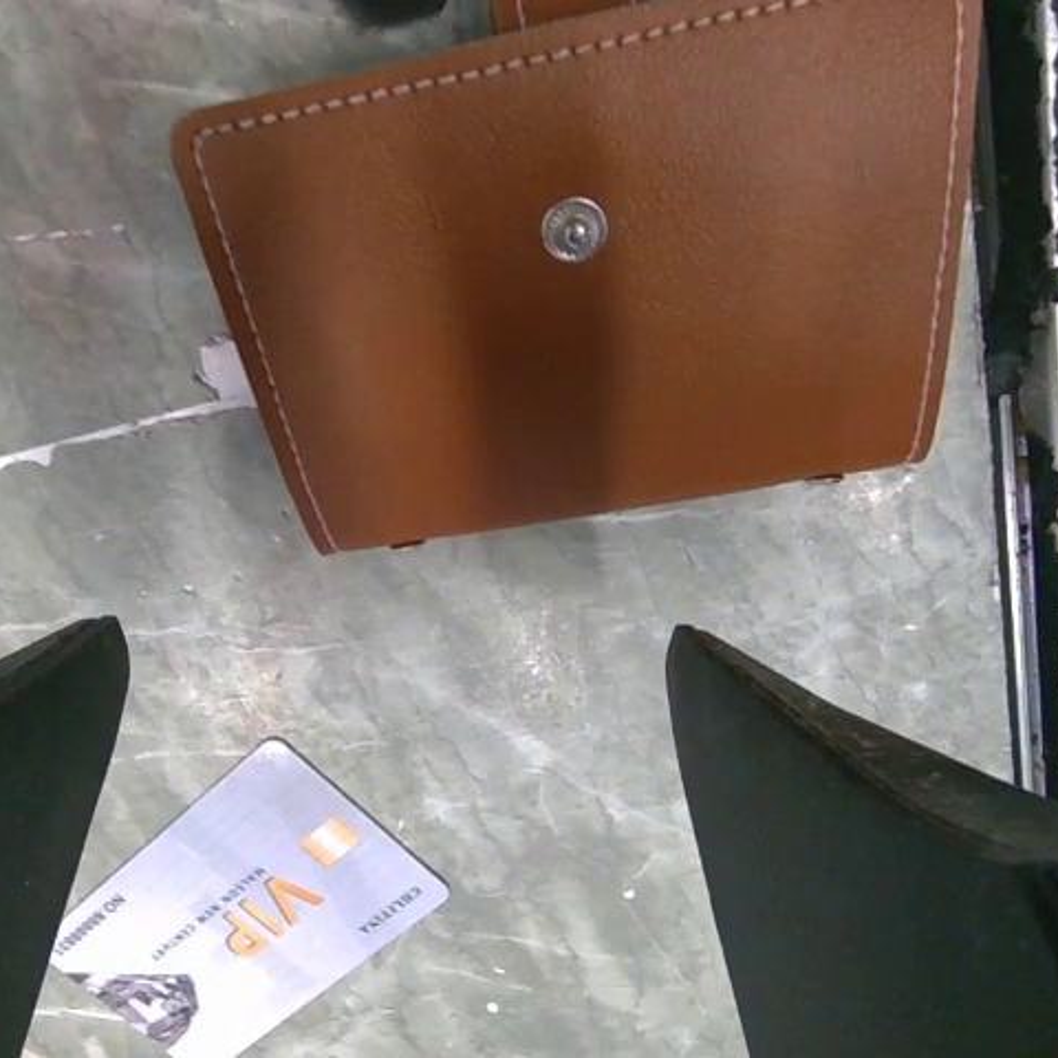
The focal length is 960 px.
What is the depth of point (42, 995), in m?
0.228
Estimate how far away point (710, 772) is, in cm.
12.8
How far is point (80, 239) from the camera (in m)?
0.167
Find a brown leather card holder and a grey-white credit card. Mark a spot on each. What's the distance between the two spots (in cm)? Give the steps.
Brown leather card holder: at (580, 241), depth ~ 13.3 cm
Grey-white credit card: at (274, 887), depth ~ 21.1 cm
Offset in the image plane ~ 13.2 cm
Depth offset = 21.1 - 13.3 = 7.8 cm
Straight-line distance = sqrt(offset in the image plane**2 + depth offset**2) = sqrt(13.2**2 + 7.8**2) = 15.3 cm
